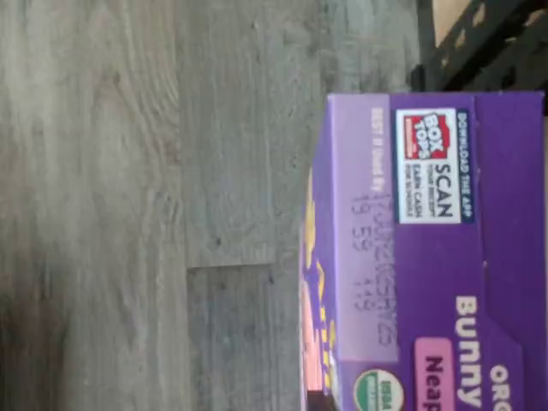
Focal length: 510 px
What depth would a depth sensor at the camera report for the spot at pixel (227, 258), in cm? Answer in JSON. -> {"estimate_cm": 49.2}
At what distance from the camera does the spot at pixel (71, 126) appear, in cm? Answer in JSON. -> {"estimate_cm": 50.2}
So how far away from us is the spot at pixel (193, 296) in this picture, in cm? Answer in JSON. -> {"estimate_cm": 48.8}
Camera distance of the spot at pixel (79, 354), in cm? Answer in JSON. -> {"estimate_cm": 48.1}
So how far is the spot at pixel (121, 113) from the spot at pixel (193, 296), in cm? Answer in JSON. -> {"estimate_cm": 19.1}
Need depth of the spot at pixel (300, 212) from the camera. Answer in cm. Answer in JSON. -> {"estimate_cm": 49.7}
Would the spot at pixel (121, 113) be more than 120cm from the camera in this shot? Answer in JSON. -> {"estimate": false}
